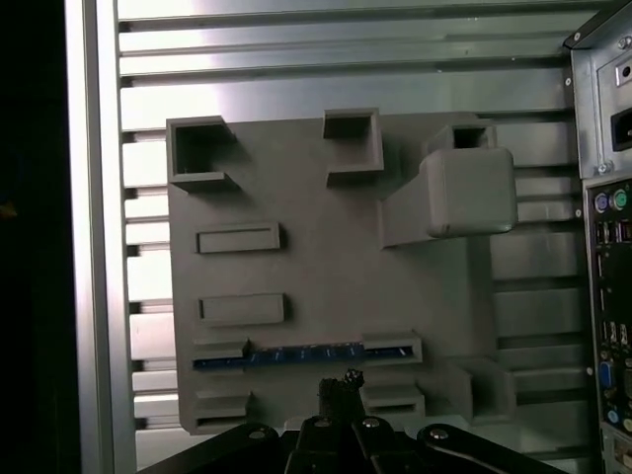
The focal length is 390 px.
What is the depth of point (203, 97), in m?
0.274
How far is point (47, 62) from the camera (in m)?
1.072
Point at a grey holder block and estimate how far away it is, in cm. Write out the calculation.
Pixel: (220, 311)
Opposite edges: (200, 313), (283, 308)
Span in pixels = √((283 - 200)² + (313 - 308)²) = 83 px
Actual span ≈ 5.4 cm
Distance = focal length × actual span / span in pixels = 390 × 5.4 / 83 = 25.4 cm
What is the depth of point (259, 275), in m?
0.263
